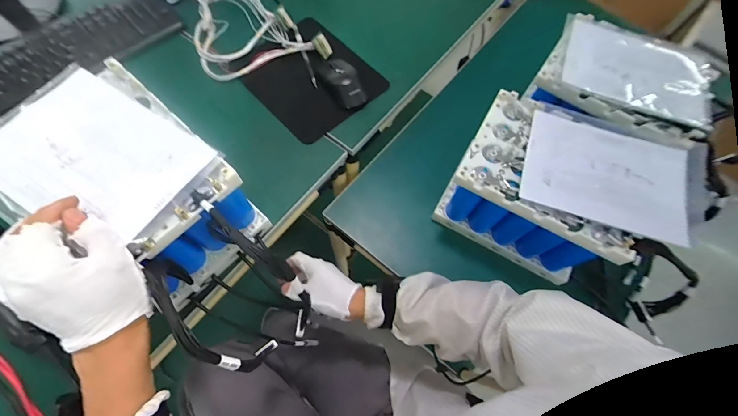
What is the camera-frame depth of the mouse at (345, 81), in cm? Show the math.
Opposite edges: (332, 59), (358, 109)
Actual size parallel to the image plane ≈ 10.1 cm
Size in the image = √((358 - 332)² + (109 - 59)²) = 56 px
Focal length ≈ 330 px
Distance from the camera = focal length · actual size / size in the image = 330 · 10.1 / 56 = 59.5 cm
